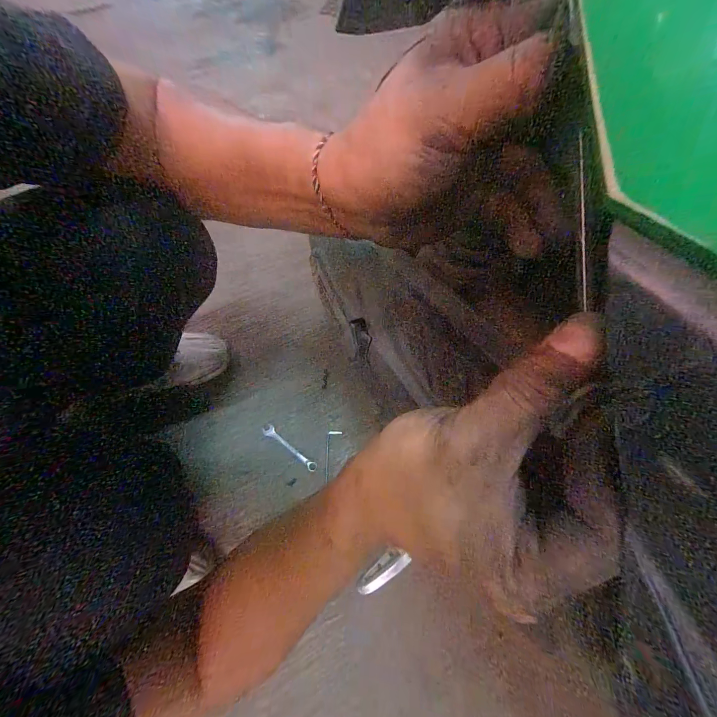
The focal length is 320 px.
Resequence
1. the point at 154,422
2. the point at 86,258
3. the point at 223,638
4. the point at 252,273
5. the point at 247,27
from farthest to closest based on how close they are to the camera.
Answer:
the point at 247,27 → the point at 252,273 → the point at 154,422 → the point at 223,638 → the point at 86,258

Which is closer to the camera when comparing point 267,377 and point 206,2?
point 267,377

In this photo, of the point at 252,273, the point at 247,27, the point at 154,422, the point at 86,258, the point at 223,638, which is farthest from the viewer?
the point at 247,27

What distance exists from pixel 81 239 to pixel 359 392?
1.440ft

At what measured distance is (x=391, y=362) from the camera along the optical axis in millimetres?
607

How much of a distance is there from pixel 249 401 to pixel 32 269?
0.339 metres

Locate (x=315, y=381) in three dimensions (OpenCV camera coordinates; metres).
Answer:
(-0.082, 0.044, 0.611)

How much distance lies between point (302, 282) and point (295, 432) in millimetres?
314

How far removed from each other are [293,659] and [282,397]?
1.310 ft

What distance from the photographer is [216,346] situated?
1.930 feet

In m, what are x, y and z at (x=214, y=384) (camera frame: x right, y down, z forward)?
(-0.267, 0.048, 0.586)

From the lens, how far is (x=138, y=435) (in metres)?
0.516

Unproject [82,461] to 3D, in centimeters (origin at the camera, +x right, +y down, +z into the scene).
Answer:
(-40.5, 15.1, 46.5)

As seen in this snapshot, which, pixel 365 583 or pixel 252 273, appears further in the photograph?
pixel 252 273

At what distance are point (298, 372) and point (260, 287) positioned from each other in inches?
8.28

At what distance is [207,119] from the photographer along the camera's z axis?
23.4 centimetres

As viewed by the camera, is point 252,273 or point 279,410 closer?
point 279,410

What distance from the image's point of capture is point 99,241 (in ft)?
1.112

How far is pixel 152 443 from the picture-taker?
0.517 meters

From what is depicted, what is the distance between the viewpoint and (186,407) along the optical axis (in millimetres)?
559

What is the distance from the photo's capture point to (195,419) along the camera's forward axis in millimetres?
556

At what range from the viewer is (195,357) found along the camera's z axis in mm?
568

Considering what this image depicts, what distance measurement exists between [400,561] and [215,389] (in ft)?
1.387
